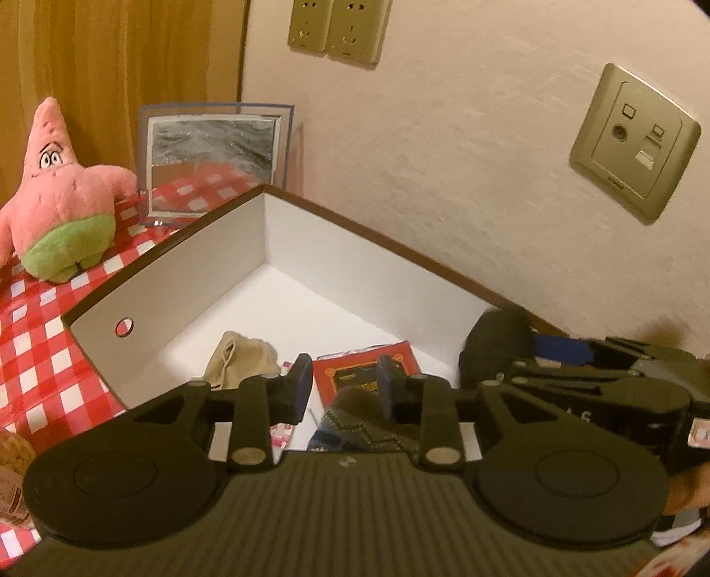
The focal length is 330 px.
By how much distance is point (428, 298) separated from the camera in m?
0.309

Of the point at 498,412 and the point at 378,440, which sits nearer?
the point at 498,412

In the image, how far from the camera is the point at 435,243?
336 mm

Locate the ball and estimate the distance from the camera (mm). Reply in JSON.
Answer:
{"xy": [493, 337], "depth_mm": 192}

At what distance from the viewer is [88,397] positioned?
24.3 cm

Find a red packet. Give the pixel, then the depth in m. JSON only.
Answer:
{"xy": [355, 373], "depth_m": 0.322}

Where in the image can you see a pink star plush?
(62, 209)

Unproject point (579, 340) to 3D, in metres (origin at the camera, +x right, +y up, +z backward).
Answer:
(0.161, -0.041, -0.185)

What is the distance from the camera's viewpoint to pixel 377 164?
1.165ft

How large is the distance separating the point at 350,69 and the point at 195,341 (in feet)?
1.133

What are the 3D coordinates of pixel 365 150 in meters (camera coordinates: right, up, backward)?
(0.022, 0.149, -0.359)

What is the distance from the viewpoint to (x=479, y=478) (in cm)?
5.1

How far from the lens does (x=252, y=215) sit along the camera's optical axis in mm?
344

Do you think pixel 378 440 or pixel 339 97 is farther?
pixel 339 97

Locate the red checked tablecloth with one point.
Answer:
(40, 355)

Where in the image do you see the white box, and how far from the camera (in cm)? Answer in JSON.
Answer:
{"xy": [178, 253], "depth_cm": 27.1}

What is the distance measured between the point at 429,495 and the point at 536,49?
28.2 cm

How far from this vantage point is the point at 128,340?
0.827 ft

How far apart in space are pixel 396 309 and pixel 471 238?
0.104 metres

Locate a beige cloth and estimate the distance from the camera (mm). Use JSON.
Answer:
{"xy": [240, 360], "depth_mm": 289}

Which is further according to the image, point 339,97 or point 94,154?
point 94,154

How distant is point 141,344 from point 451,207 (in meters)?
0.329

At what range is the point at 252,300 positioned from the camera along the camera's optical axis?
371 millimetres
